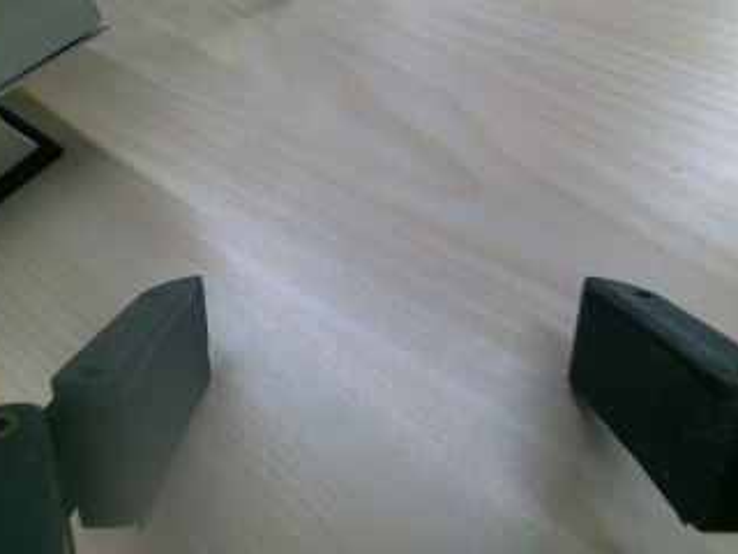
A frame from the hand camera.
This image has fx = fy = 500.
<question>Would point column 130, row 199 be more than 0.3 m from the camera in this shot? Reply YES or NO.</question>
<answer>NO.</answer>
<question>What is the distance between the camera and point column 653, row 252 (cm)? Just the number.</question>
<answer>12.1</answer>
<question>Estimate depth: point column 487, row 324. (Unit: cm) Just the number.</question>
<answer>11.0</answer>
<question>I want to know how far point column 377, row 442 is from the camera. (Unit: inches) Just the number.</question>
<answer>3.8</answer>
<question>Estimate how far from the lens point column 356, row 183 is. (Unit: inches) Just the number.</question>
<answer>5.0</answer>
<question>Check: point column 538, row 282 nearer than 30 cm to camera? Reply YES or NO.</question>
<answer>YES.</answer>
